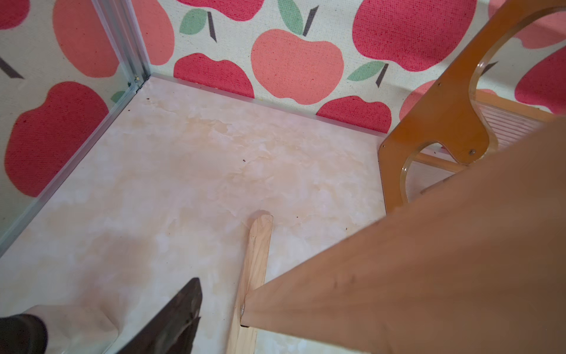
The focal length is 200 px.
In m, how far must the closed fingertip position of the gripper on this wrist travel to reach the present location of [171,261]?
0.208

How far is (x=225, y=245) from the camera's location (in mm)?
266

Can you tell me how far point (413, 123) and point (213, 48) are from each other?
0.391 m

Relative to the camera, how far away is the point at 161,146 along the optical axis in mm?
328

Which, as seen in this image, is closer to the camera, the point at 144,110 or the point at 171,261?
the point at 171,261

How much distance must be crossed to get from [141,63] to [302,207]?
1.450 feet

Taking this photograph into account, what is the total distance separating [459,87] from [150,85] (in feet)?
1.692

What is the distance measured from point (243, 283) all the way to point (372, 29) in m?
0.423

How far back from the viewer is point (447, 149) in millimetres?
253

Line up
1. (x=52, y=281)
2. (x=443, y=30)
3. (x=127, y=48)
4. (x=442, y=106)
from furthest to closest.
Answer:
(x=127, y=48) → (x=443, y=30) → (x=442, y=106) → (x=52, y=281)

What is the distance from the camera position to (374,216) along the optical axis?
336mm

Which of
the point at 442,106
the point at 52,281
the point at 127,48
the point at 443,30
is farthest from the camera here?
the point at 127,48

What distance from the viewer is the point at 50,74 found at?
29.0 centimetres

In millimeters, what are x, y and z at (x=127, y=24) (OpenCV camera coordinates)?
(-290, -267, 376)

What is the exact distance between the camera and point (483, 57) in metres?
0.235

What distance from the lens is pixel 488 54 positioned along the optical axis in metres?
0.233

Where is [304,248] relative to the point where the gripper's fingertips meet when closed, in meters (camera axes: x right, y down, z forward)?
(0.036, 0.051, 0.190)

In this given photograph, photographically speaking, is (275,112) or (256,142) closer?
(256,142)

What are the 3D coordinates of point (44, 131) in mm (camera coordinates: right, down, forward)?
(-345, -58, 290)

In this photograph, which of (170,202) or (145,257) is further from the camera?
(170,202)

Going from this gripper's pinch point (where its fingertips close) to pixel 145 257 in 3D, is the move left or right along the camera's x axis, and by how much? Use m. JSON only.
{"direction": "left", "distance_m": 0.165}

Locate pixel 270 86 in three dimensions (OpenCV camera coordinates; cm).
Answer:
(-2.0, -18.1, 43.7)

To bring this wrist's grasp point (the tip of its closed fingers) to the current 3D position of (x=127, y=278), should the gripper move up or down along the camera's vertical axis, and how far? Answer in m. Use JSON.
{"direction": "down", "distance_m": 0.063}

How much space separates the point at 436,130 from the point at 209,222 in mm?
340

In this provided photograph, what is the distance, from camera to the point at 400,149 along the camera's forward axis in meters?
0.347

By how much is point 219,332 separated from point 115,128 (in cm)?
33.4

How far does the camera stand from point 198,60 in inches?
16.36
